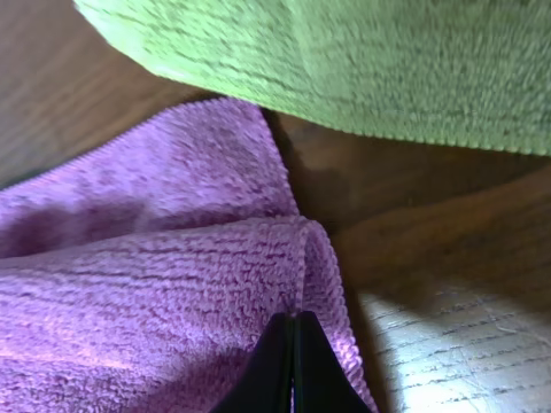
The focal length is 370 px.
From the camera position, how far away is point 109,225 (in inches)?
5.78

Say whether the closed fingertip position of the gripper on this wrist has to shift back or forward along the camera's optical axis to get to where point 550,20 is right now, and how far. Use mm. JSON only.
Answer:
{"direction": "back", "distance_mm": 20}

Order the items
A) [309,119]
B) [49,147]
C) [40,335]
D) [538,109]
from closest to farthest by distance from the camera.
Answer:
[538,109] → [309,119] → [40,335] → [49,147]

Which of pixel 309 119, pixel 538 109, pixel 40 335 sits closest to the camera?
pixel 538 109

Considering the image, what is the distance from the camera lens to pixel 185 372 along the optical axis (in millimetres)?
118

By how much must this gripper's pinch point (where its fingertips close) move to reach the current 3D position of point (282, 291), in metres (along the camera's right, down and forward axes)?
(-0.002, -0.012, 0.004)

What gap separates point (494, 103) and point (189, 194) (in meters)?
0.093

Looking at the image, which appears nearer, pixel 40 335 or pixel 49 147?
pixel 40 335

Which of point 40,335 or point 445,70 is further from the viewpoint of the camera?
point 40,335

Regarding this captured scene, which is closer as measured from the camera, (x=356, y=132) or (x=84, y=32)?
(x=356, y=132)

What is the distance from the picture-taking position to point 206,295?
107 millimetres

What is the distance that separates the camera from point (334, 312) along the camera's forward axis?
108 mm

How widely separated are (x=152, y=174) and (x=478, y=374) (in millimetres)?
119

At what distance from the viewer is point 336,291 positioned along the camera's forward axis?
108mm

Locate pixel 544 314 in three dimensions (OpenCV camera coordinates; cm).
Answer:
(6.8, 2.8, 9.1)

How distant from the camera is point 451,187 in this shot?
9.7cm

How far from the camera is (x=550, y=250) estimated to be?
0.089 meters

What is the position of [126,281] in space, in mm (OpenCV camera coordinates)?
(-46, 23, 117)

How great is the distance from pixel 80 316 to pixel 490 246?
125 mm

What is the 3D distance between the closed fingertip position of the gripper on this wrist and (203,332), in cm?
2.9

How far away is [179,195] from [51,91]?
8.2cm

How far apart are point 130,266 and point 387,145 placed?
3.41 inches

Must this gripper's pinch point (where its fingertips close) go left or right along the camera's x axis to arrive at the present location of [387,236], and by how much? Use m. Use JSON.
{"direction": "right", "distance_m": 0.028}

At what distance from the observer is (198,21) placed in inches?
4.43

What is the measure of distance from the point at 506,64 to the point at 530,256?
0.047m

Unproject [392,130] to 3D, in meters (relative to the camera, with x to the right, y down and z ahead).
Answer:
(0.030, -0.020, 0.095)

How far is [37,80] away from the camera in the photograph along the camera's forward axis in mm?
162
